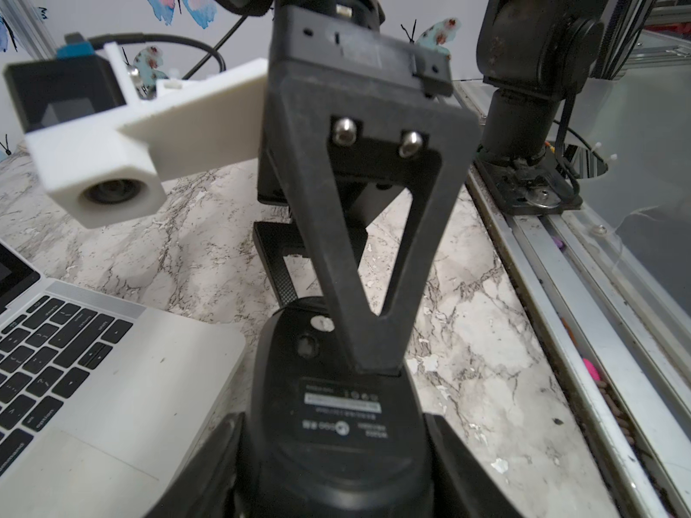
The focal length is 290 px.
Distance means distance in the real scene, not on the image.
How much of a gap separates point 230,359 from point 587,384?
0.22 metres

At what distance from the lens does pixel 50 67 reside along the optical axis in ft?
0.27

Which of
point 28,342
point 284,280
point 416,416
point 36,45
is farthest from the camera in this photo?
point 36,45

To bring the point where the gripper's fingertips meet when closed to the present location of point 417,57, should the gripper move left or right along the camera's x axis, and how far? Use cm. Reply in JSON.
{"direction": "right", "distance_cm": 2.5}

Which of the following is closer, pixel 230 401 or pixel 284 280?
pixel 284 280

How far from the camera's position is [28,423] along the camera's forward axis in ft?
0.53

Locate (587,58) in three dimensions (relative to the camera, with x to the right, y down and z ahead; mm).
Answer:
(201, -157, 257)

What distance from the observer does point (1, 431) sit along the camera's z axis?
0.16 m

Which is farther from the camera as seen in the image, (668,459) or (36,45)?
(36,45)

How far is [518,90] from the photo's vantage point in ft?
0.96

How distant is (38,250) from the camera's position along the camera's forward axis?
28.5 cm

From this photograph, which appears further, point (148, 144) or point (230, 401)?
point (230, 401)

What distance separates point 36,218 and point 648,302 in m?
0.60

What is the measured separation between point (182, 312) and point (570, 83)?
37.4 cm

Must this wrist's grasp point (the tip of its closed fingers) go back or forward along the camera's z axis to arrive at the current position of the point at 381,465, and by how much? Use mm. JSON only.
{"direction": "back", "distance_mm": 26}

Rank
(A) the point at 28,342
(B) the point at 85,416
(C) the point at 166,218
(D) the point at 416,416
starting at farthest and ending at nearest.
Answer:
(C) the point at 166,218 > (A) the point at 28,342 > (B) the point at 85,416 > (D) the point at 416,416

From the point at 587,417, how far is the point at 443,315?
0.09 m

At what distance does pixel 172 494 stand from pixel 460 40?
2.205 ft

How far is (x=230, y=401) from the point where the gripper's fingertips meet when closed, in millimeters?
104

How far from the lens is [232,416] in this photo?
0.09m

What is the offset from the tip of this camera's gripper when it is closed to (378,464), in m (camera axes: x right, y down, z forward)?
(0.013, -0.007, -0.026)

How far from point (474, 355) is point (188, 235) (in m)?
0.28

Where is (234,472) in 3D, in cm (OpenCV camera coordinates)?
(-2.9, 5.2, 7.4)

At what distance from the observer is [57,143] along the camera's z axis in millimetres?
80

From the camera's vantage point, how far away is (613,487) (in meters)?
0.14

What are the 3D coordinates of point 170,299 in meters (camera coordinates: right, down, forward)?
(-0.145, 0.032, 0.233)

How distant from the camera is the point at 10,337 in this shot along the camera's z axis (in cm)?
20.0
